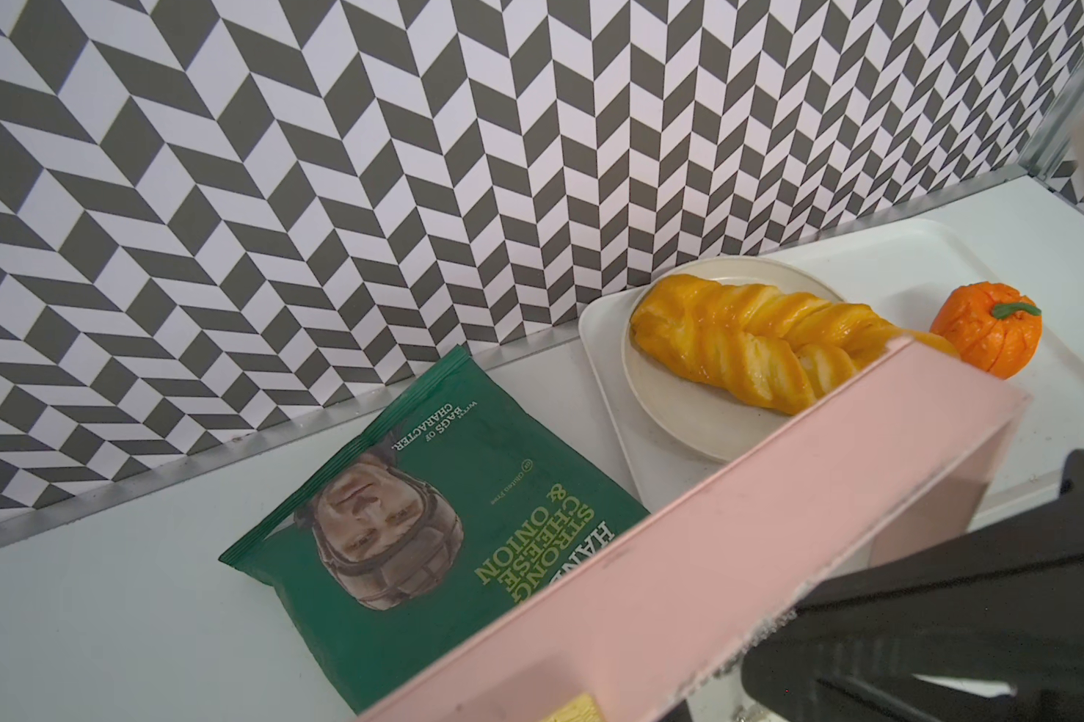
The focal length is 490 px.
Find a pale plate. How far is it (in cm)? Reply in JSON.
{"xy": [697, 414], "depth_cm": 38.2}
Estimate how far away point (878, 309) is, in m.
0.44
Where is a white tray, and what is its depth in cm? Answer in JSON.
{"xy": [892, 267], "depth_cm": 47.2}
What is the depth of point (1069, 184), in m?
0.54
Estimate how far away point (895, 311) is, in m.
0.44
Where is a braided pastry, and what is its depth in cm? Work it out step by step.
Position in the image: (765, 343)
Edges: (778, 410), (802, 293)
Span in pixels = √((802 - 778)² + (410 - 293)²) = 119 px
True span ≈ 8.9 cm
Distance from the camera = focal length · true span / span in pixels = 490 · 8.9 / 119 = 36.6 cm
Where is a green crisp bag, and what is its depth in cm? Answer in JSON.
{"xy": [457, 508], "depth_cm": 33.1}
